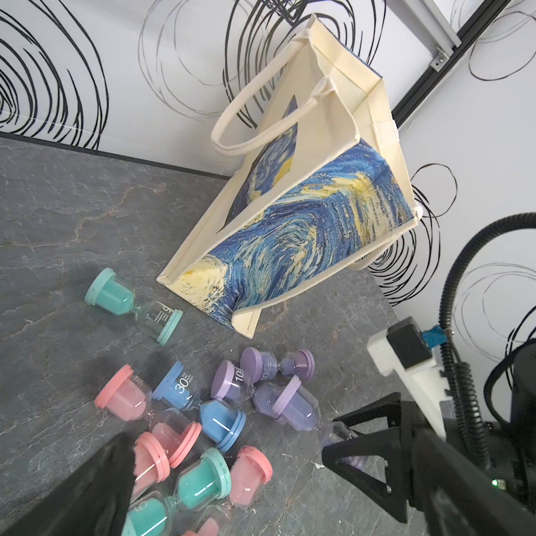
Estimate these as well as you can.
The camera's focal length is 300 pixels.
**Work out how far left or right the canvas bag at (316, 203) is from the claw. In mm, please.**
right by 49

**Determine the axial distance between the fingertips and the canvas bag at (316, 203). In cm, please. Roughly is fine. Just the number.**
27

